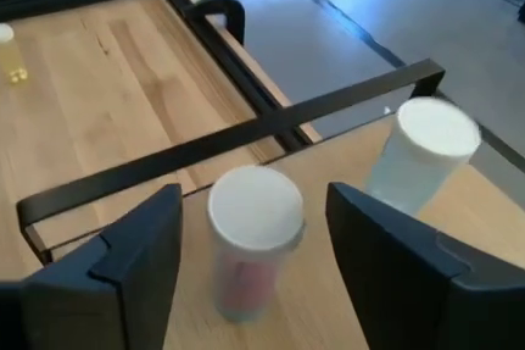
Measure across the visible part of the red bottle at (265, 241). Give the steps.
Actual span ≈ 2.2 cm
Edges: (215, 246), (300, 239)
Span in the image = √((300 − 215)² + (246 − 239)²) = 85 px
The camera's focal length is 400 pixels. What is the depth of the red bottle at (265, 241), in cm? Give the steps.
Distance = focal length × actual span ÷ span in the image = 400 × 2.2 ÷ 85 = 10.4 cm
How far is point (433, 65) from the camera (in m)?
0.20
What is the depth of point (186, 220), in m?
0.17
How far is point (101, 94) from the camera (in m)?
0.43
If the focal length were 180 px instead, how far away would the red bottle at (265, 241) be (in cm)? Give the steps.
Distance = focal length × actual span ÷ span in the image = 180 × 2.2 ÷ 85 = 4.7 cm
